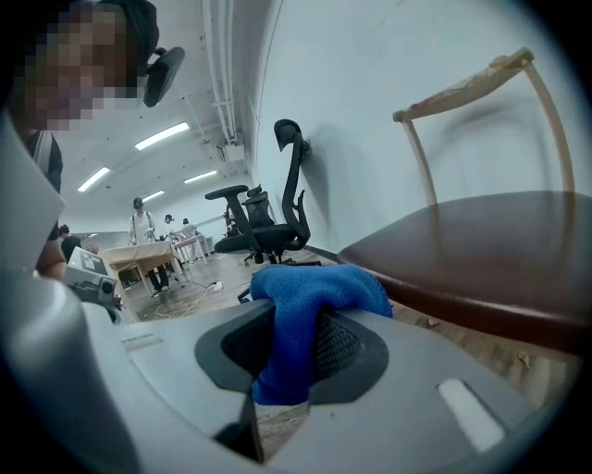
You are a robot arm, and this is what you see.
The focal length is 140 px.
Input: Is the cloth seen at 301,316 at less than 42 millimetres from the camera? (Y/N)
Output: N
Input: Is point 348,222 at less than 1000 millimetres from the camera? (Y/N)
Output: Y
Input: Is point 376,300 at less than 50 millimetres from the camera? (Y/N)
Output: N
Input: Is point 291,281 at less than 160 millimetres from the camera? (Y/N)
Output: Y
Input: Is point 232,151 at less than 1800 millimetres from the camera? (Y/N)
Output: N
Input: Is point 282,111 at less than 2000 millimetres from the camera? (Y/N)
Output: Y
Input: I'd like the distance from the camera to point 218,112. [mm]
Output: about 1846 millimetres
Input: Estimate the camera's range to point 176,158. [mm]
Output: about 3193 millimetres
